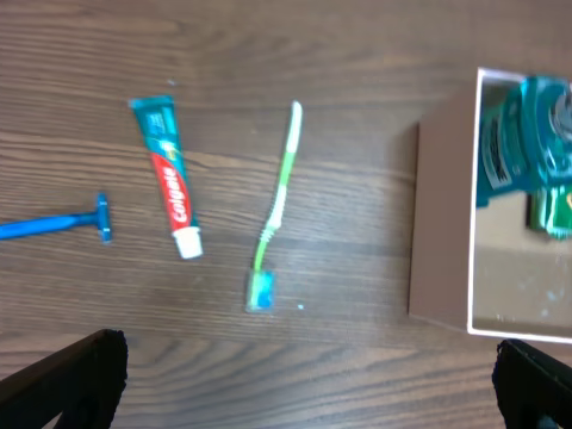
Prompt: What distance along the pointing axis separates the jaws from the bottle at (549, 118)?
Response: 6.6 inches

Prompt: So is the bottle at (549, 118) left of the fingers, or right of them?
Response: right

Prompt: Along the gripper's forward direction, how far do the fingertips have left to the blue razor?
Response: 7.7 inches

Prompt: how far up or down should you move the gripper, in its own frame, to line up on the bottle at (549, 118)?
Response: up 0.9 inches

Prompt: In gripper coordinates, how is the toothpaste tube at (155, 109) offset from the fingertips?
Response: left 5.2 inches; up 0.3 inches; forward 10.5 inches

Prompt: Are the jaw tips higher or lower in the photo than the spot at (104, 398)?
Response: higher

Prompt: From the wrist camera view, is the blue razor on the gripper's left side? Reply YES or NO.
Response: YES

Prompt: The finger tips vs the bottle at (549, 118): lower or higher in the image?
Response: lower

